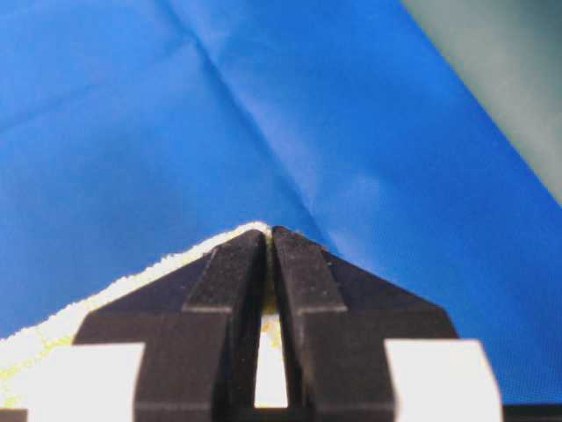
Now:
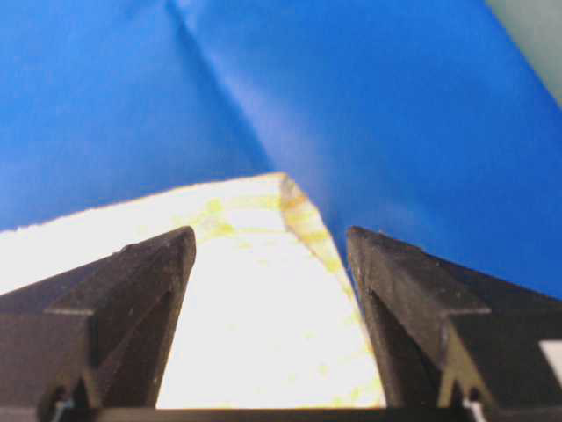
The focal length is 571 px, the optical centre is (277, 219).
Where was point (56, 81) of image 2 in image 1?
[84, 116]
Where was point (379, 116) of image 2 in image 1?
[324, 128]
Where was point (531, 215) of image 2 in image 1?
[438, 189]
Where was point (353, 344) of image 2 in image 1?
hidden
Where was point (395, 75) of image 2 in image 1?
[334, 99]
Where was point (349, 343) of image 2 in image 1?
hidden
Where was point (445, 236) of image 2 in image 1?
[376, 208]
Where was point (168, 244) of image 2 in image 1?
on the gripper
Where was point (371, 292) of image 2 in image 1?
on the gripper
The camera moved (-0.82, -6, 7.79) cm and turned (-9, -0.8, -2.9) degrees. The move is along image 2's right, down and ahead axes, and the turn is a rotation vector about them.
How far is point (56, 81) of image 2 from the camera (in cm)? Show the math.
Match in image 1: (84, 116)
Lens distortion: small
Without the rotation = (84, 116) rotated by (9, 0.8, 2.9) degrees = (93, 11)
Shift in y = 11 - 81 = -70 px
Pixels from centre = 11 - 219 = -208 px
Depth = (focal length * move down - pixels from centre * move ahead) / shift = (571 * (-6) - (-208) * 7.79) / (-70) = (-3426 - (-1620.32)) / (-70) = -1805.68 / (-70) = 25.8 cm
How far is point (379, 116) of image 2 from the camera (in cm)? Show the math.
Match in image 1: (324, 128)
Lens distortion: small
Without the rotation = (324, 128) rotated by (9, 0.8, 2.9) degrees = (341, 36)
Shift in y = 36 - 116 = -80 px
Pixels from centre = 36 - 219 = -183 px
Depth = (focal length * move down - pixels from centre * move ahead) / shift = (571 * (-6) - (-183) * 7.79) / (-80) = (-3426 - (-1425.57)) / (-80) = -2000.43 / (-80) = 25.0 cm
